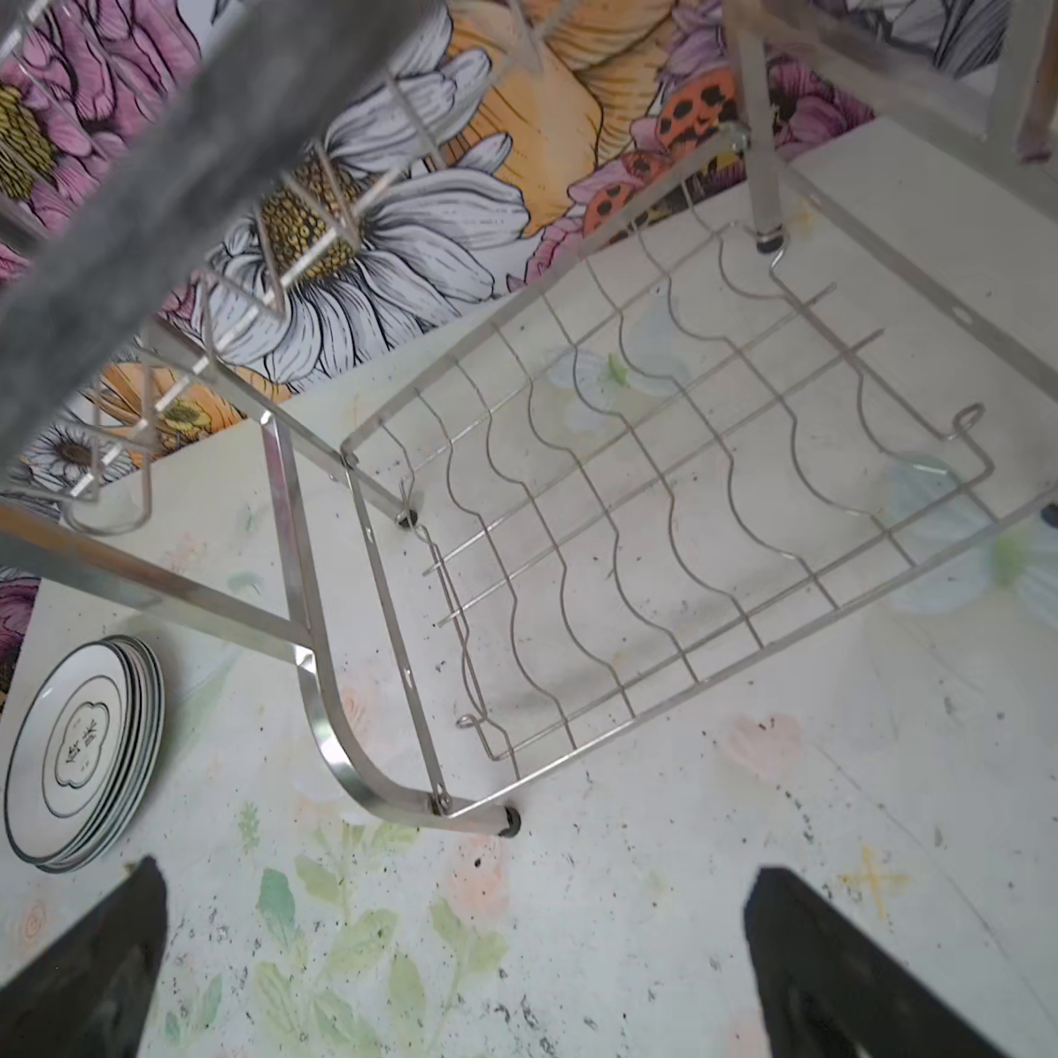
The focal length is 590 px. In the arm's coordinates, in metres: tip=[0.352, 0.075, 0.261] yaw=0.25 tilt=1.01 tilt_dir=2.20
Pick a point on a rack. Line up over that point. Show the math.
Rack: at (677, 467)
Where the gripper would land: (715, 872)
Gap right in the image ≈ 0.017 m, ignoring height (the point only appears left of the landing spot because of the viewpoint)
Gap up in the image ≈ 0.216 m
Image right, in the arm's axes = (cos(yaw), sin(yaw)) = (cos(0.25), sin(0.25)) = (0.969, 0.247)
Image up, in the arm's axes = (-sin(yaw), cos(yaw)) = (-0.247, 0.969)
Move = gap right × image right + gap up × image up = 0.017 × (0.969, 0.247) + 0.216 × (-0.247, 0.969) = (-0.037, 0.214) m
Goal = tip + move = (0.352, 0.075) + (-0.037, 0.214) = (0.315, 0.289) m
Distance to move = √((-0.037)² + 0.214²) = 0.217 m
Lined up already (within 0.02 m)? 0.217 ≥ 0.02, so no
